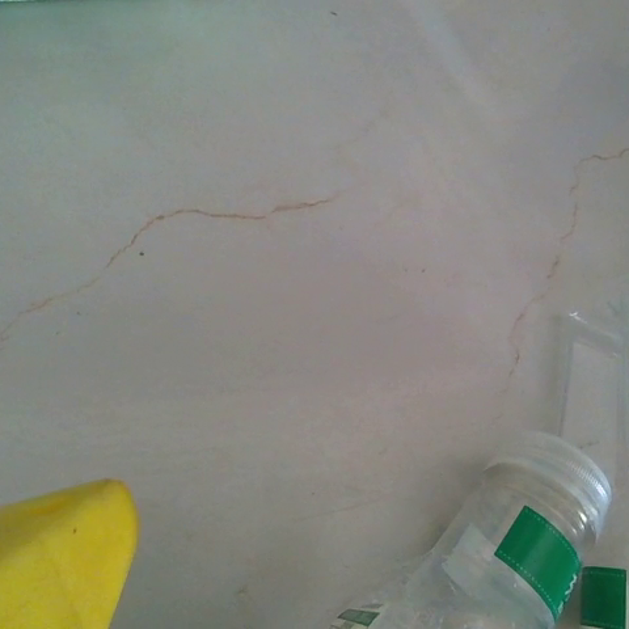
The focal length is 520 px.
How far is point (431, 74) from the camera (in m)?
0.28
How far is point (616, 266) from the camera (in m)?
0.28
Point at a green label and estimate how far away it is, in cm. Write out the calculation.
Position in the image: (535, 549)
Endpoints: (511, 527), (571, 590)
Size in the image = sqrt((571 - 511)^2 + (590 - 527)^2) = 87 px
Physical size ≈ 2.4 cm
Depth = focal length * physical size / size in the image = 520 * 2.4 / 87 = 14.3 cm
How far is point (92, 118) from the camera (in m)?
0.19
